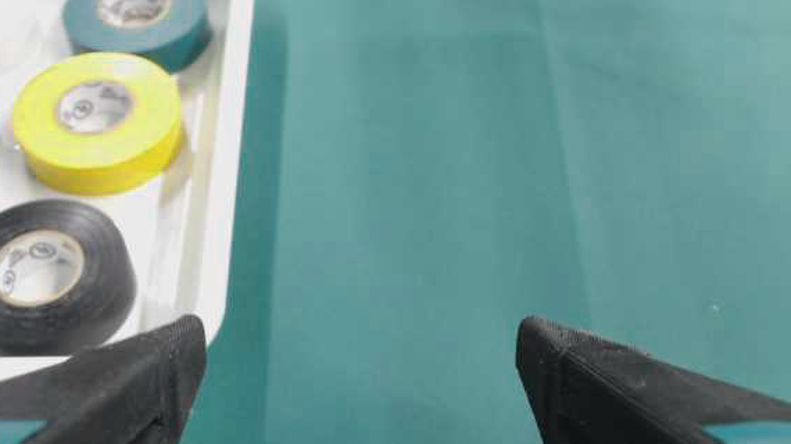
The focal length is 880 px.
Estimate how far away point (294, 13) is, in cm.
46.6
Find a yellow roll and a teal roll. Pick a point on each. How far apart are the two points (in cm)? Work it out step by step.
Yellow roll: at (95, 121), depth: about 41.8 cm
Teal roll: at (147, 15), depth: about 43.7 cm
Difference across the image: about 6.0 cm
Depth difference = 43.7 - 41.8 = 1.9 cm
Straight-line distance = sqrt(difference across the image^2 + depth difference^2) = sqrt(6.0^2 + 1.9^2) = 6.3 cm
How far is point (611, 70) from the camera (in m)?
0.436
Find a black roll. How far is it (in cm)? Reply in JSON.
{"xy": [24, 244], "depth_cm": 35.7}
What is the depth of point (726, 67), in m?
0.435
